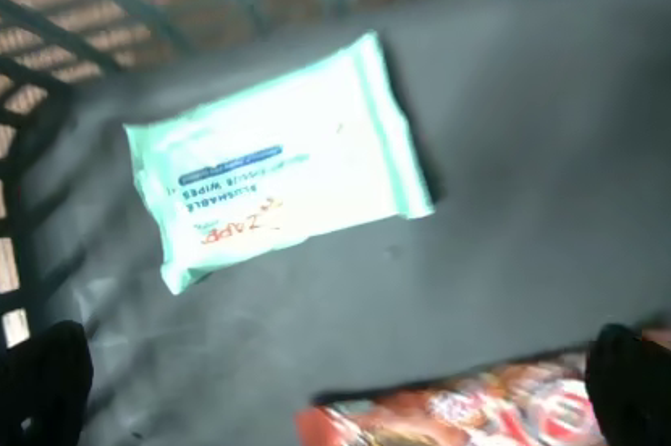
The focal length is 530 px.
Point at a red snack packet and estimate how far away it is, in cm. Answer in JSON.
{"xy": [463, 417], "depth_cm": 23.2}
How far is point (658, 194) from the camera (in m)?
0.24
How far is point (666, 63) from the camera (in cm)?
23.6
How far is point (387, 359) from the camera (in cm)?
24.8
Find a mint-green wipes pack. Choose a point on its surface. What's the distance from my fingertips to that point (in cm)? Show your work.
Where the fingertips would meet: pixel (330, 352), depth ≈ 9.5 cm
Mint-green wipes pack: pixel (278, 159), depth ≈ 24.3 cm
Ahead = object depth - fingertip depth = 24.3 - 9.5 = 14.8 cm
Right of the fingertips ≈ -2.5 cm
Down from the fingertips ≈ -3.7 cm
Total distance = √(ahead² + right² + down²) = √(14.8² + (-2.5)² + (-3.7)²) = 15.5 cm
